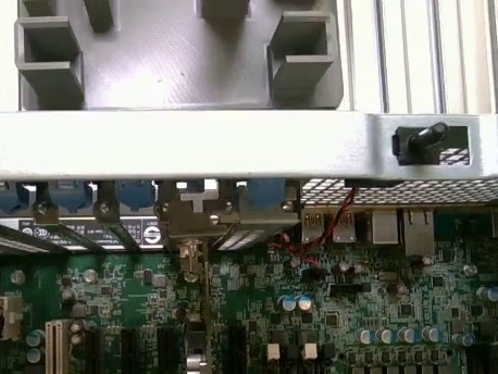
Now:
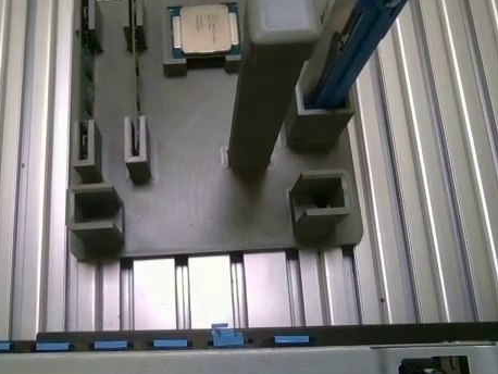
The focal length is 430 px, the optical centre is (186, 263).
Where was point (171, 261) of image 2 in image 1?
hidden
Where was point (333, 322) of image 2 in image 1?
hidden
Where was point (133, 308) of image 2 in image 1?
hidden
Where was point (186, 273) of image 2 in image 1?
hidden
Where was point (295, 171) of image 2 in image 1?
[274, 19]
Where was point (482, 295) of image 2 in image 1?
hidden
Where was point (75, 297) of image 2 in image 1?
hidden
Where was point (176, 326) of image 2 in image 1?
hidden
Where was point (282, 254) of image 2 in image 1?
hidden
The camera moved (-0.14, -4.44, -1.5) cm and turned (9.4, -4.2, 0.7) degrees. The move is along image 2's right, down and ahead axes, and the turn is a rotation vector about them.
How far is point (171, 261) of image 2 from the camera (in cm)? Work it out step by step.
Same point in image 1: hidden, so can't triangulate
Depth by eye ≈ 30.7 cm
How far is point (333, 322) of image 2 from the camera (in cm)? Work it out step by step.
Same point in image 1: hidden, so can't triangulate
Depth by eye ≈ 29.5 cm
